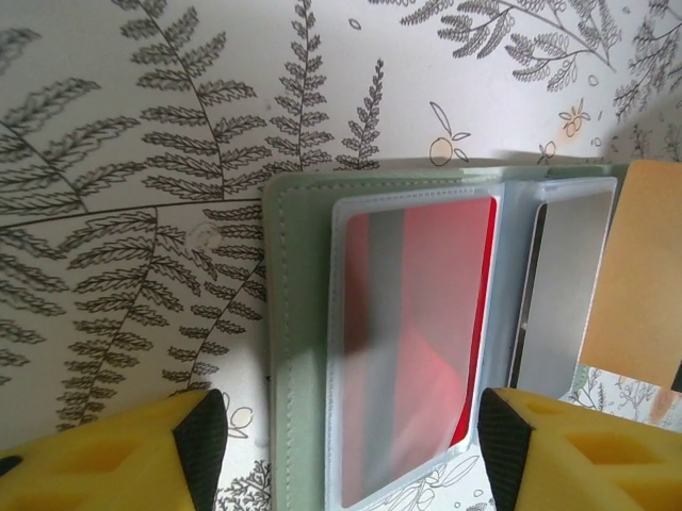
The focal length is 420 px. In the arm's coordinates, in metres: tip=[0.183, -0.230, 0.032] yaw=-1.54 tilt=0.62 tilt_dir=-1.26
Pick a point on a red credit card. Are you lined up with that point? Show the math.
Red credit card: pixel (437, 309)
Where the gripper would land, going straight down: (318, 377)
Offset right in the image: about 0.040 m
Offset up in the image: about 0.009 m
Image right, in the arm's axes = (cos(yaw), sin(yaw)) = (cos(-1.54), sin(-1.54)) = (0.031, -1.000)
Image up, in the arm's axes = (-sin(yaw), cos(yaw)) = (1.000, 0.031)
Move = offset right * image right + offset up * image up = 0.040 * (0.031, -1.000) + 0.009 * (1.000, 0.031) = (0.010, -0.040) m
Goal = tip + move = (0.183, -0.230) + (0.010, -0.040) = (0.193, -0.270) m
Distance to move = sqrt(0.010^2 + (-0.040)^2) = 0.041 m
Lined up (within 0.02 m)? 0.041 >= 0.02, so no
